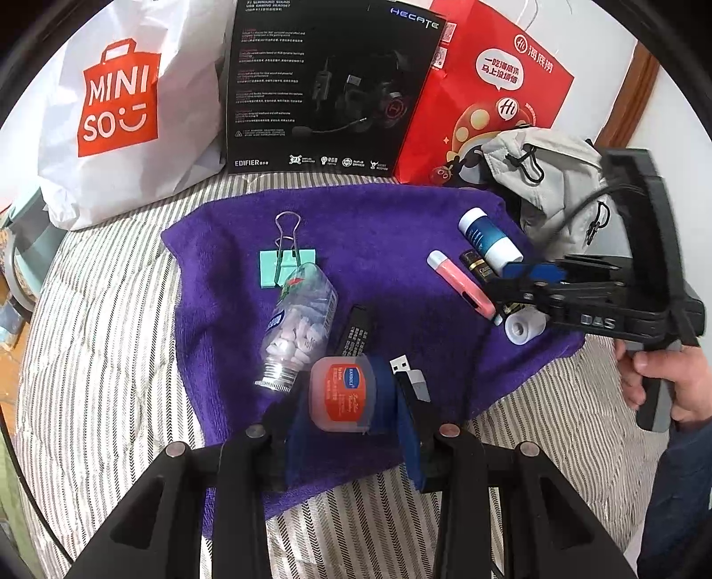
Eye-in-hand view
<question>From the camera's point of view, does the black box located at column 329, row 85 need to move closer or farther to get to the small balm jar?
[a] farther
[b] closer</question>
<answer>[b]</answer>
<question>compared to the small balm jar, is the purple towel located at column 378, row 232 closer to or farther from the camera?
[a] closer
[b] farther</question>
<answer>[b]</answer>
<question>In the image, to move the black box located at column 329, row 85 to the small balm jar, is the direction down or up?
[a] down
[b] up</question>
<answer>[a]</answer>
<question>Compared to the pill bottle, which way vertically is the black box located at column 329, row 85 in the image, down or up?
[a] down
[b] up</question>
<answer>[b]</answer>
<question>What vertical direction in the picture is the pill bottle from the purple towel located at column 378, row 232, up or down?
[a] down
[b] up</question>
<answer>[a]</answer>
